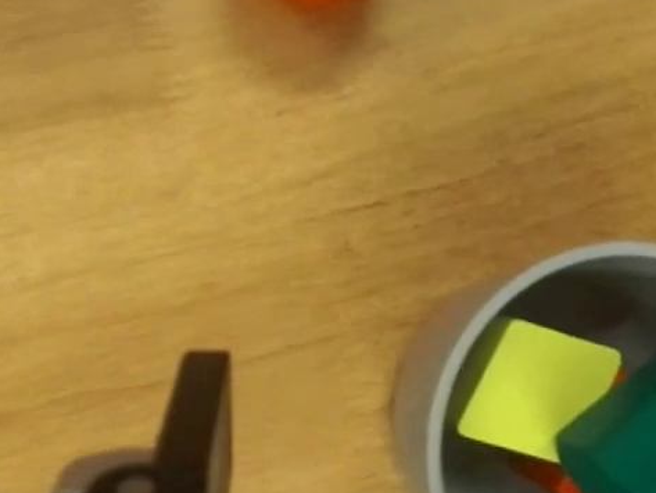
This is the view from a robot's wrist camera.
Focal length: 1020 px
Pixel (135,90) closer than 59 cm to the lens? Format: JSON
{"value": true}
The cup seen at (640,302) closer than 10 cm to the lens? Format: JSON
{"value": false}
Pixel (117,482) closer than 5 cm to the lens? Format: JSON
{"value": false}
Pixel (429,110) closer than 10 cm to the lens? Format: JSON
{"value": false}
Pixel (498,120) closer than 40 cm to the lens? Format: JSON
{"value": true}
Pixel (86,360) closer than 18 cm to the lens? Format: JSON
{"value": false}
